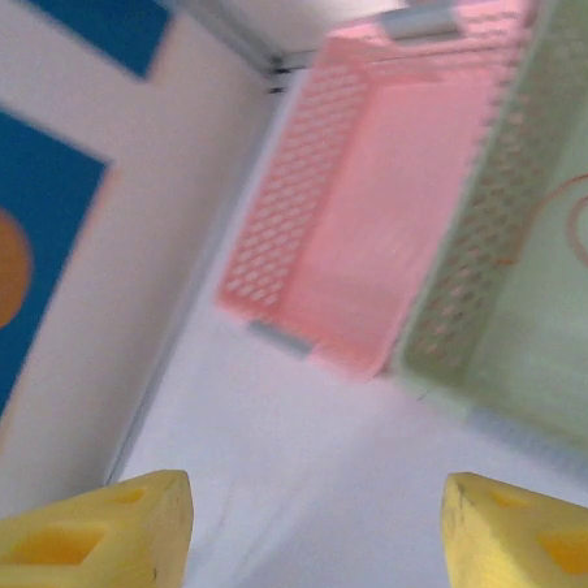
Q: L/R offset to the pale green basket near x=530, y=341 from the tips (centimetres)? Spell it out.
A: right by fifteen centimetres
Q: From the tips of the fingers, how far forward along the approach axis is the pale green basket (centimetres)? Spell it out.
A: twenty-four centimetres
